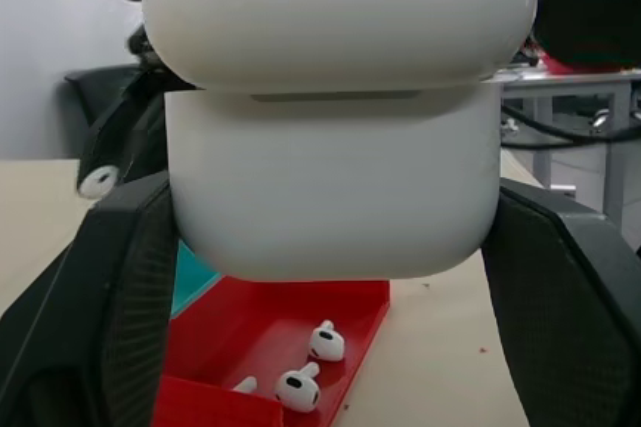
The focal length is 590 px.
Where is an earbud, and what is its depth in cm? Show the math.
Location: (297, 390)
Opposite edges: (276, 387), (318, 387)
Size in the image = 318 - 276 = 42 px
True size ≈ 1.9 cm
Distance from the camera = focal length · true size / size in the image = 590 · 1.9 / 42 = 26.7 cm
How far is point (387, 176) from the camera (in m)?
0.084
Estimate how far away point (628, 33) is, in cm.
28.9
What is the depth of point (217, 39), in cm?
7.5
